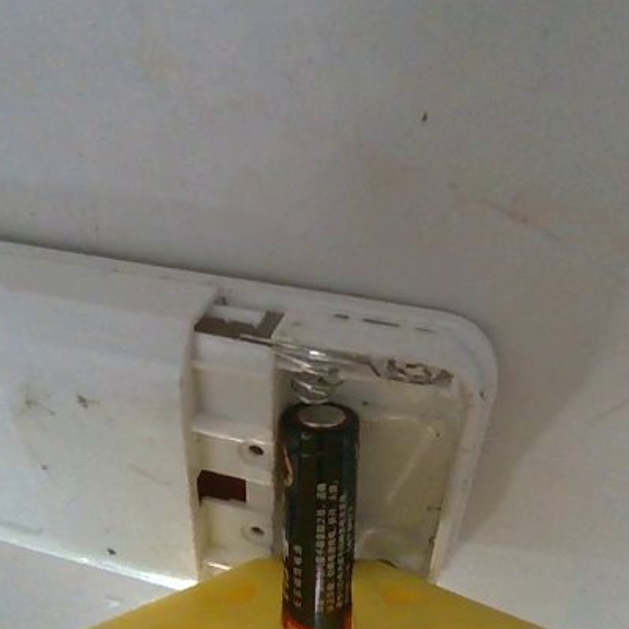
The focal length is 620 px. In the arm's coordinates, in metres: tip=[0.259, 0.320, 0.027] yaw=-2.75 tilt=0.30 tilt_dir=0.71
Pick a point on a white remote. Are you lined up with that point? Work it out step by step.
White remote: at (0, 432)
Where the gripper would land: (321, 590)
Gap right in the image ≈ -0.045 m
Gap up in the image ≈ 0.024 m
Image right, in the arm's axes = (cos(yaw), sin(yaw)) = (cos(-2.75), sin(-2.75)) = (-0.924, -0.382)
Image up, in the arm's axes = (-sin(yaw), cos(yaw)) = (0.382, -0.924)
Move = gap right × image right + gap up × image up = -0.045 × (-0.924, -0.382) + 0.024 × (0.382, -0.924) = (0.051, -0.005) m
Target = tip + move = (0.259, 0.320) + (0.051, -0.005) = (0.310, 0.315) m
Length of the move = √(0.051² + (-0.005)²) = 0.051 m
Lined up (within 0.02 m)? 0.051 ≥ 0.02, so no
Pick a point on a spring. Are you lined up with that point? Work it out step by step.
Spring: at (312, 364)
Where the gripper would land: (321, 590)
Gap right in the image ≈ -0.001 m
Gap up in the image ≈ 0.039 m
Image right, in the arm's axes = (cos(yaw), sin(yaw)) = (cos(-2.75), sin(-2.75)) = (-0.924, -0.382)
Image up, in the arm's axes = (-sin(yaw), cos(yaw)) = (0.382, -0.924)
Move = gap right × image right + gap up × image up = -0.001 × (-0.924, -0.382) + 0.039 × (0.382, -0.924) = (0.016, -0.036) m
Target = tip + move = (0.259, 0.320) + (0.016, -0.036) = (0.275, 0.284) m
Length of the move = √(0.016² + (-0.036)²) = 0.039 m
Lined up (within 0.02 m)? 0.039 ≥ 0.02, so no
